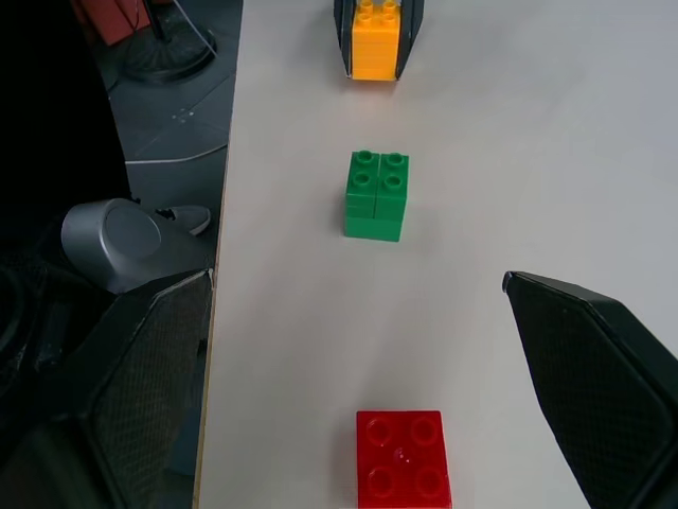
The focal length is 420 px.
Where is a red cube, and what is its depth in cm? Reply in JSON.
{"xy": [400, 444], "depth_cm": 14.9}
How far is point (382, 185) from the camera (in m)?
0.210
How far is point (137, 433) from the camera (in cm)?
6.2
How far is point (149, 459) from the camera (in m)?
0.066
